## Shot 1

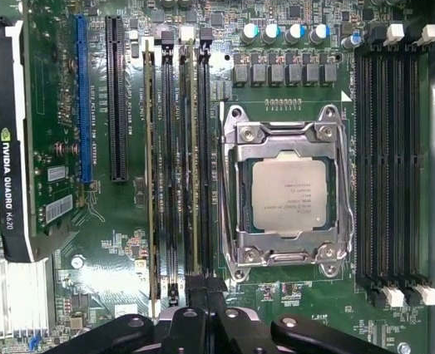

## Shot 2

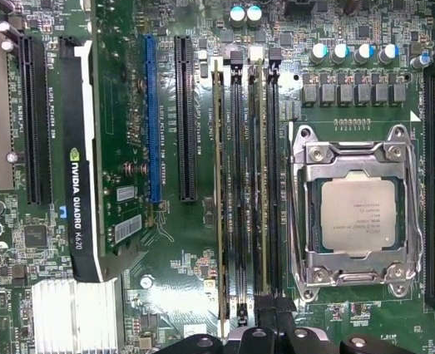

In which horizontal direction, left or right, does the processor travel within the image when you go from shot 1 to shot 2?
right
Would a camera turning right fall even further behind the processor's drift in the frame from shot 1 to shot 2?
no
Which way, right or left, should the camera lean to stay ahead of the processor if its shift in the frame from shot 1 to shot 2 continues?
right
